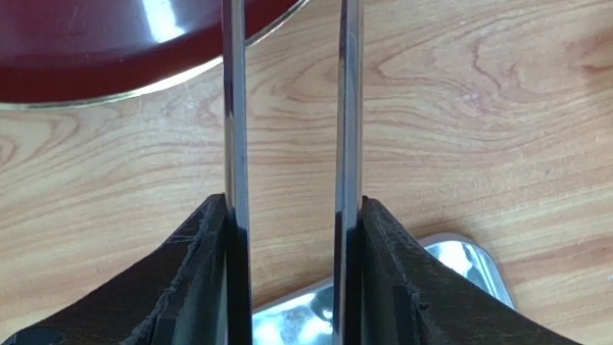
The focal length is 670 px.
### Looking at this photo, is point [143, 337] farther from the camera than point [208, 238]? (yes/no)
No

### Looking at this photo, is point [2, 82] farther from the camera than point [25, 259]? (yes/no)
No

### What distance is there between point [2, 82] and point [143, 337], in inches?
8.2 inches

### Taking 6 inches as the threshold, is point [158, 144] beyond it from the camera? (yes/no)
Yes

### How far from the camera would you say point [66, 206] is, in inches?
11.3 inches

